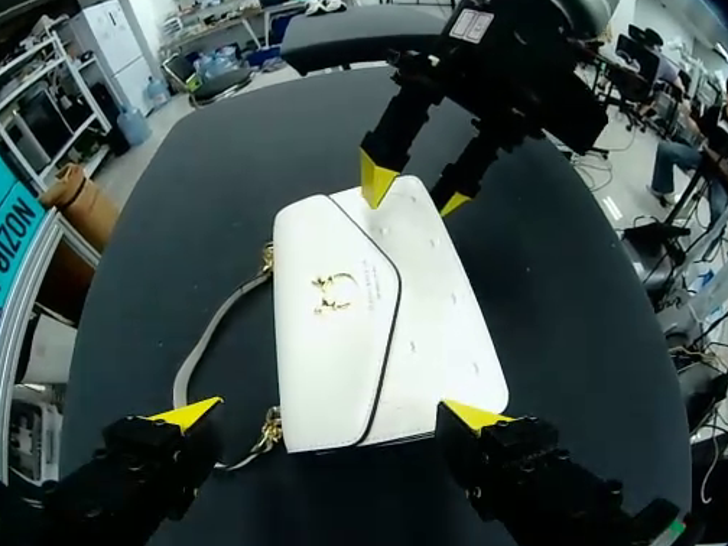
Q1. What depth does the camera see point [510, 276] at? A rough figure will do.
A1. 0.26 m

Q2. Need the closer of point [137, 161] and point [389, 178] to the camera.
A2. Point [389, 178]

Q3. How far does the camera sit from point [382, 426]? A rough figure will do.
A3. 0.15 m

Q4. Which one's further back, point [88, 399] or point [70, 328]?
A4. Point [70, 328]

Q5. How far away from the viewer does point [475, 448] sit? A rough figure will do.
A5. 0.07 m

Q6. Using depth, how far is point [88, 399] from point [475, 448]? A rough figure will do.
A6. 0.37 m

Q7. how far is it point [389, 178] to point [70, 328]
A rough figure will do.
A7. 1.32 m

